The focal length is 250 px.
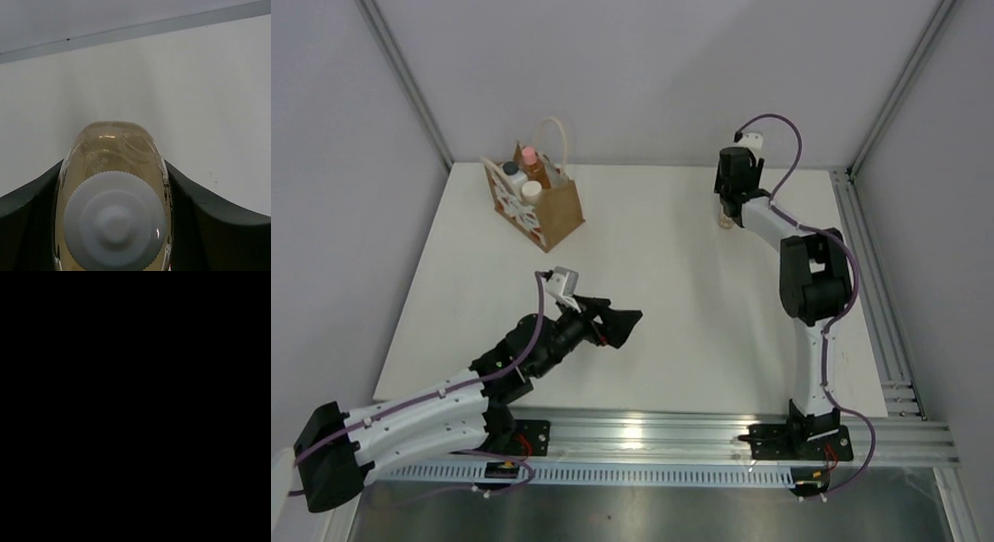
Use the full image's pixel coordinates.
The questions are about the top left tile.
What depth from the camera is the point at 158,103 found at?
274 millimetres

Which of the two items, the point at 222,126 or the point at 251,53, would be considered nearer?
the point at 222,126

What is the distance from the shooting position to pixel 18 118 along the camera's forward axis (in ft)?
0.832

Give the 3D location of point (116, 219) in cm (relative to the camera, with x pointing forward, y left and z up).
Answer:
(7.1, 0.6, -2.4)

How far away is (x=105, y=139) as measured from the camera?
0.332ft

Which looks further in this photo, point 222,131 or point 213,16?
point 213,16

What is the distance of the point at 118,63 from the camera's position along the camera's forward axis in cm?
28.2

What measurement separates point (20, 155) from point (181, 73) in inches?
7.62

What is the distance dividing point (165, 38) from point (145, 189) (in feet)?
0.851

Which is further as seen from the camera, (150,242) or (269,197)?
(269,197)

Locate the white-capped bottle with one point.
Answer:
(113, 190)

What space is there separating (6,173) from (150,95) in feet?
0.552

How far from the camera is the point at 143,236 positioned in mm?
72

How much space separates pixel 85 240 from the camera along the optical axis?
7.1cm

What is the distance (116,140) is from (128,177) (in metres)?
0.029

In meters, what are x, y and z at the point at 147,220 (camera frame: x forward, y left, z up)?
(0.073, -0.003, -0.024)

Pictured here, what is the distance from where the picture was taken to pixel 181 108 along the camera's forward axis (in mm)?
276

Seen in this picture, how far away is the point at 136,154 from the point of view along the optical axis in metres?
0.101
